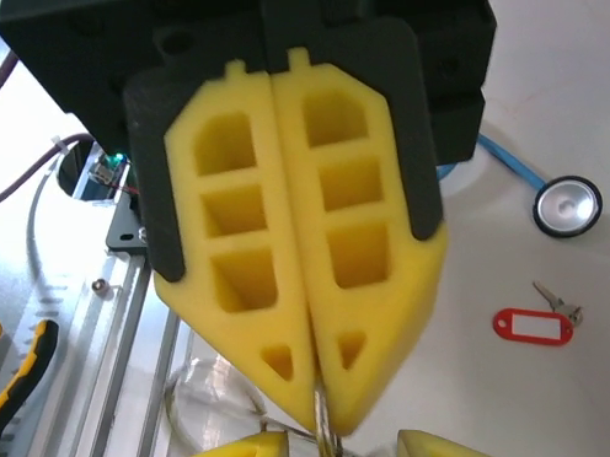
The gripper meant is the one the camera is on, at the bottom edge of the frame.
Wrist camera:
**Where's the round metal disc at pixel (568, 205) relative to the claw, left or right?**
Right!

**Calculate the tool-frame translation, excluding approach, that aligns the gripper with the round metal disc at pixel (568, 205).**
Move 16.3 cm to the right and 3.3 cm down.

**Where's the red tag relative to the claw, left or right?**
Right!

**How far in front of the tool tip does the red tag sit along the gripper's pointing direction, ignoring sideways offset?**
19.6 cm in the pointing direction.

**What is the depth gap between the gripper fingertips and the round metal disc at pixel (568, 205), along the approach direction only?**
Approximately 26.5 cm.

